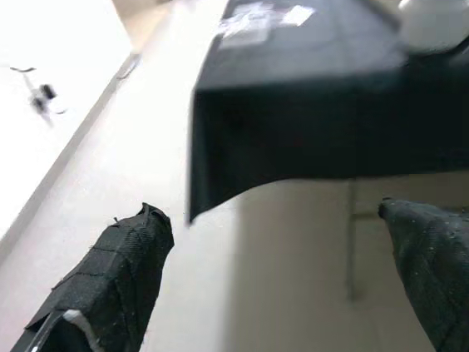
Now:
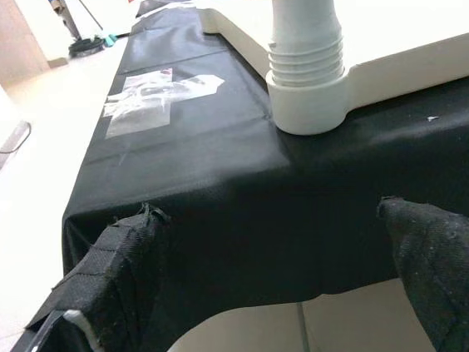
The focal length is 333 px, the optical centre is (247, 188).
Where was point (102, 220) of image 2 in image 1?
[218, 97]
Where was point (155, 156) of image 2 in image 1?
[255, 61]
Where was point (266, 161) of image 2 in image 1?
[334, 67]
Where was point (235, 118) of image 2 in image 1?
[318, 39]
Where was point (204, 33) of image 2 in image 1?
out of view
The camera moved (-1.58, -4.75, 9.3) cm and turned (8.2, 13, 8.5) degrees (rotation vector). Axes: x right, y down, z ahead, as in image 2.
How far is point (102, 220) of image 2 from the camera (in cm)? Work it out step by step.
Match in image 1: (218, 97)
Lens distortion: small
Corrected for the turn = (218, 97) rotated by (-8.2, -13, -8.5) degrees = (131, 154)
Disparity in y = 154 - 220 = -66 px
Pixels from centre = 154 - 188 = -34 px
Depth = (focal length * move down - pixels from centre * move ahead) / disparity = (333 * (-4.75) - (-34) * 9.3) / (-66) = (-1581.75 - (-316.2)) / (-66) = -1265.55 / (-66) = 19.2 cm
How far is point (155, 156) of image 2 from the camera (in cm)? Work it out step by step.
Match in image 1: (255, 61)
Lens distortion: small
Corrected for the turn = (255, 61) rotated by (-8.2, -13, -8.5) degrees = (165, 116)
Disparity in y = 116 - 156 = -40 px
Pixels from centre = 116 - 188 = -72 px
Depth = (focal length * move down - pixels from centre * move ahead) / disparity = (333 * (-4.75) - (-72) * 9.3) / (-40) = (-1581.75 - (-669.6)) / (-40) = -912.15 / (-40) = 22.8 cm
